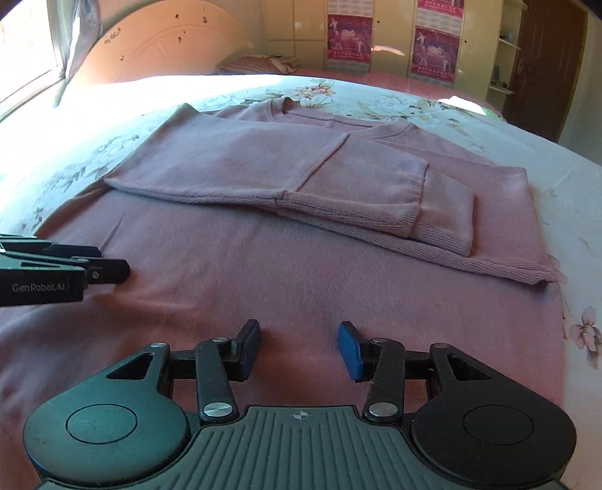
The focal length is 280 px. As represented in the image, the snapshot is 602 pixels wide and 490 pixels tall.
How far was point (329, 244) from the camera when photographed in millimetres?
196

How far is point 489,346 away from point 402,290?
0.226 ft

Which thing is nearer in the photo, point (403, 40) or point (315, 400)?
point (315, 400)

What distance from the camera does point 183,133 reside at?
13.08 inches

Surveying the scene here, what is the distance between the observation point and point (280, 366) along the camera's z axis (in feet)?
0.46

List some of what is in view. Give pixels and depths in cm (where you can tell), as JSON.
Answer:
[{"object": "curved headboard", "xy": [169, 45], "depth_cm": 108.4}, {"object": "pink sweater", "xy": [263, 169], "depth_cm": 24.3}, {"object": "floral bedsheet", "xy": [572, 196]}, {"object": "striped pillow", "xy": [260, 63], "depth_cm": 150.3}]

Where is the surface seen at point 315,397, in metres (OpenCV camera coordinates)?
(0.007, 0.067, 0.129)

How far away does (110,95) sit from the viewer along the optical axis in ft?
1.82

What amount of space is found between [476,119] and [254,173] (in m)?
0.42

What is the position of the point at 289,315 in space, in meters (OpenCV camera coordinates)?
(-0.007, 0.031, 0.160)

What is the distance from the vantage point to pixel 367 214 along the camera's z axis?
19.2 centimetres

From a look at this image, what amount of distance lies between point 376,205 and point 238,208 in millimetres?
109

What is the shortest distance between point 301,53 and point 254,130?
2440 millimetres

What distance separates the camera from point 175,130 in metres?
0.34

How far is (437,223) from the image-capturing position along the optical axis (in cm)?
19.3

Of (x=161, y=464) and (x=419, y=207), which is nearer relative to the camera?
(x=161, y=464)

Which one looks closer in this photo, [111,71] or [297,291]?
[297,291]

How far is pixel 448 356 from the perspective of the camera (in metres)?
0.08
